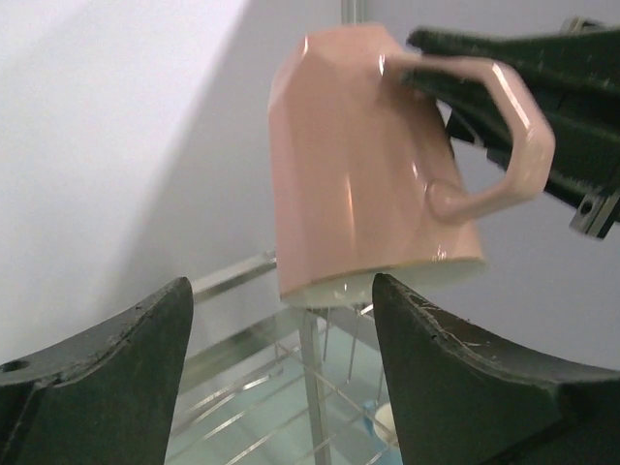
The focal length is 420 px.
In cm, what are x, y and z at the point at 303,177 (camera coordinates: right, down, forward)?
(-0.3, -2.0, 15.5)

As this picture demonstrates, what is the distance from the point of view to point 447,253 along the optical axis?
5.51 inches

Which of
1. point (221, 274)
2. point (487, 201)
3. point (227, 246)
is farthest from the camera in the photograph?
point (227, 246)

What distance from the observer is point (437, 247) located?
0.457ft

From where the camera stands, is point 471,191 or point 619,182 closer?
point 619,182

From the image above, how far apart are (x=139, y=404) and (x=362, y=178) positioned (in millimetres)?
97

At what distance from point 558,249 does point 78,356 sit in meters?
0.710

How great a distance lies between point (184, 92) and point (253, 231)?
0.256m

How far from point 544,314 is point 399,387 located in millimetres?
685

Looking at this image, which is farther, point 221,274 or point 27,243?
point 27,243

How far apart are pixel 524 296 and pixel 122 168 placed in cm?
65.5

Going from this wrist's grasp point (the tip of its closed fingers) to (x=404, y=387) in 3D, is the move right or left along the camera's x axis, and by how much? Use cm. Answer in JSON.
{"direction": "right", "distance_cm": 3.5}

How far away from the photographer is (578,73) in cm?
13.8

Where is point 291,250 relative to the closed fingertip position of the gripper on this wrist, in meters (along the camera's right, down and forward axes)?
(0.004, -0.012, 0.008)

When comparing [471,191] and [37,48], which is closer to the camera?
[37,48]

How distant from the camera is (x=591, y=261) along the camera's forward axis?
2.043 feet

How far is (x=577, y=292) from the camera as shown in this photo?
64.9 cm

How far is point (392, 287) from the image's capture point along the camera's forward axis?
129 mm

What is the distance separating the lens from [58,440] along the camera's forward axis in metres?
0.060

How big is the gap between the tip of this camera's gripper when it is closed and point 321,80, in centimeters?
7.8

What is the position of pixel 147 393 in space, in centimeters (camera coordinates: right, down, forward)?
(-4.0, 3.9, 9.9)

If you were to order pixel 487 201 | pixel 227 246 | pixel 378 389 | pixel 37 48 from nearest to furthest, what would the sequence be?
pixel 487 201
pixel 37 48
pixel 227 246
pixel 378 389

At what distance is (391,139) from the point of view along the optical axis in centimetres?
14.8

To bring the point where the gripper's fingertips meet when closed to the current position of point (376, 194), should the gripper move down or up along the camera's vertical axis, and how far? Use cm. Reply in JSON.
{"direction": "up", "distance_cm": 3.1}

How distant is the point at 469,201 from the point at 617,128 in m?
0.061

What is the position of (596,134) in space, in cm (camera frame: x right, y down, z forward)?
(9.6, -3.3, 14.5)

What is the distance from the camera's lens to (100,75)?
49.2 centimetres
